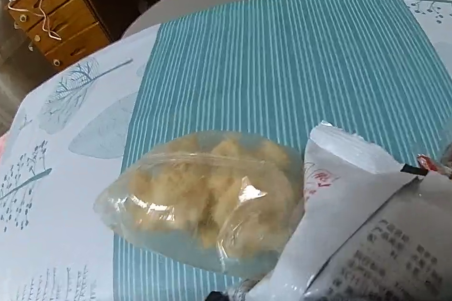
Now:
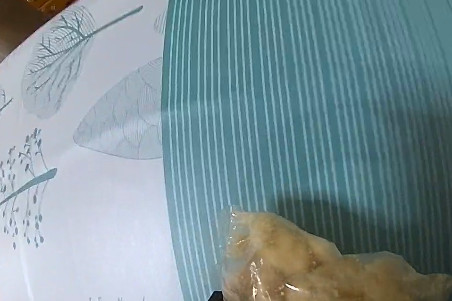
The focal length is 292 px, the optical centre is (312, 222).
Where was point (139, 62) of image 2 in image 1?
[122, 94]
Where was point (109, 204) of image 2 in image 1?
[80, 191]
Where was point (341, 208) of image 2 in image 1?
hidden
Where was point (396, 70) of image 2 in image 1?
[301, 83]
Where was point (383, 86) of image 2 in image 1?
[289, 95]
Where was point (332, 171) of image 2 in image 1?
hidden
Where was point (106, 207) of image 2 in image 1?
[77, 193]
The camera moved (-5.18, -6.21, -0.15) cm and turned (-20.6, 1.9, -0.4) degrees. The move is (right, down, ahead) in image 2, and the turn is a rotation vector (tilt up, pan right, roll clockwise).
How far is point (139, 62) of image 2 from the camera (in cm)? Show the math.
Same point in image 1: (122, 94)
Lens distortion: too large to triangulate
Depth ~ 12.1 cm
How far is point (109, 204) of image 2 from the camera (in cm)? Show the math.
Same point in image 1: (80, 191)
Lens distortion: too large to triangulate
Depth ~ 12.7 cm
